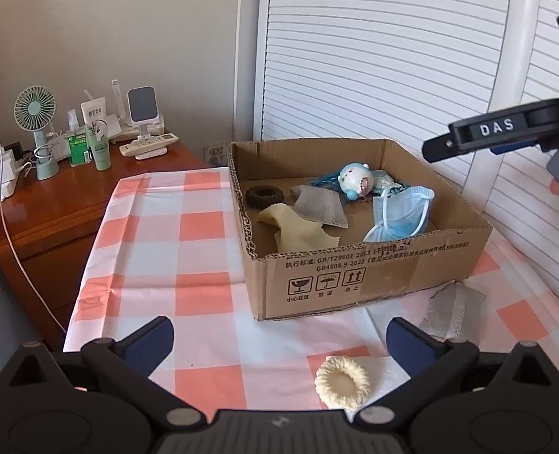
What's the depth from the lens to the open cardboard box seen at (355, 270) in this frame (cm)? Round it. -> 27
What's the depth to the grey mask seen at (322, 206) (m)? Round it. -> 0.38
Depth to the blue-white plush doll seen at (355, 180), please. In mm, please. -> 415
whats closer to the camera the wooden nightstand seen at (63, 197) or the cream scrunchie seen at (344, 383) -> cream scrunchie
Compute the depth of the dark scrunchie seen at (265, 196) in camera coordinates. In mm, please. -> 423
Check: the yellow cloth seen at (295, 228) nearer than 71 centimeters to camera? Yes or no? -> yes
